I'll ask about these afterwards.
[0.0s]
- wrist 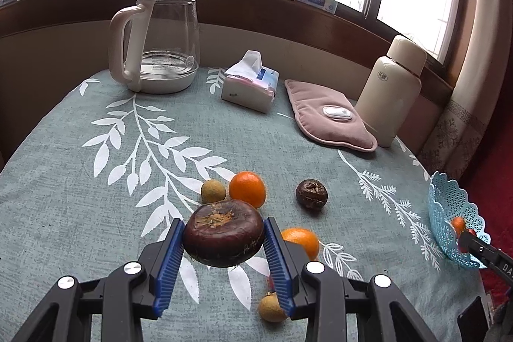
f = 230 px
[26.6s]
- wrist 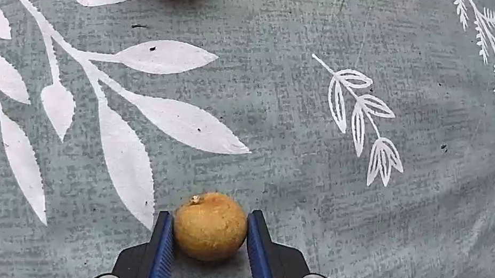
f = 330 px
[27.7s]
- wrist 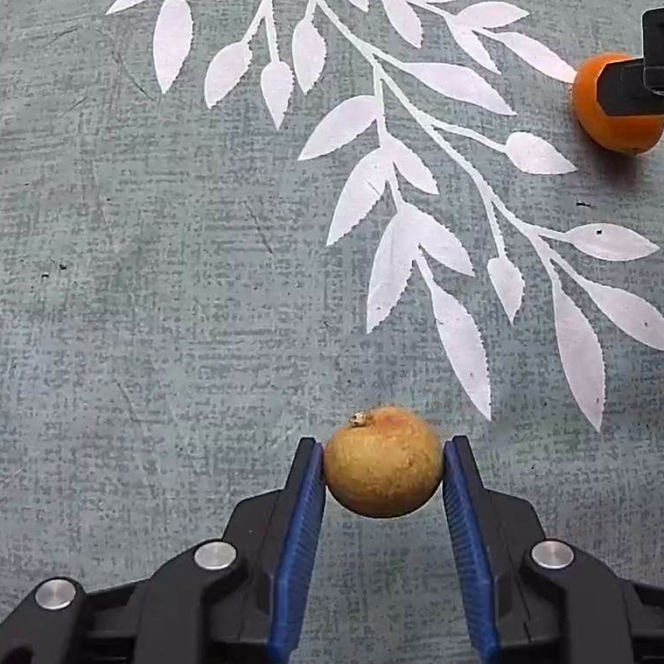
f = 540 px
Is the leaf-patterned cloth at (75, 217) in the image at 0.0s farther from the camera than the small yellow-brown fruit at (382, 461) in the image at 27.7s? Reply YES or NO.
YES

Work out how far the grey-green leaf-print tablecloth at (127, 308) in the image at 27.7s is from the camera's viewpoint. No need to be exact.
About 6 inches

